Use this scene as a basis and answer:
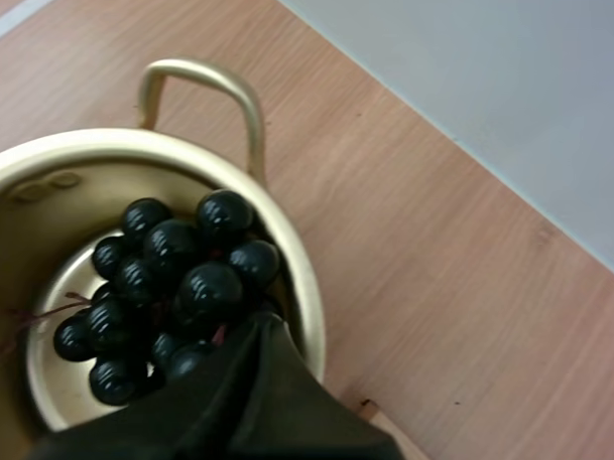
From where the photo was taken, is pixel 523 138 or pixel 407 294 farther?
pixel 523 138

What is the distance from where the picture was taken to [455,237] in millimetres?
226

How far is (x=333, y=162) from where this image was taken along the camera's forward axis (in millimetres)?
235

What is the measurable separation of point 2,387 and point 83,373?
0.105 ft

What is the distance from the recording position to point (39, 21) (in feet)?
0.82

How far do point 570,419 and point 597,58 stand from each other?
0.23 metres

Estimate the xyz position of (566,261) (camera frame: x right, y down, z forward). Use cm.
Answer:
(15.0, 1.8, 22.5)

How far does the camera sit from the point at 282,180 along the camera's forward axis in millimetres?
231

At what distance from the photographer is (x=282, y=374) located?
0.266ft

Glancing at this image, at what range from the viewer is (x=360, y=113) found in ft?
0.80

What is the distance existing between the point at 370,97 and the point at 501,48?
99mm

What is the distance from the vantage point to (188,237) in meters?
0.14

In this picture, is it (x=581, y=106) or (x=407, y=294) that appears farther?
(x=581, y=106)

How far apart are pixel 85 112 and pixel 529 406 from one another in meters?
0.30

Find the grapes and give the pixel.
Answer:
(185, 272)

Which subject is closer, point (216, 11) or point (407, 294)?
point (407, 294)

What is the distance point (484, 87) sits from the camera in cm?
25.3

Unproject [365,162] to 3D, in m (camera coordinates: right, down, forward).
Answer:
(0.035, -0.041, 0.236)
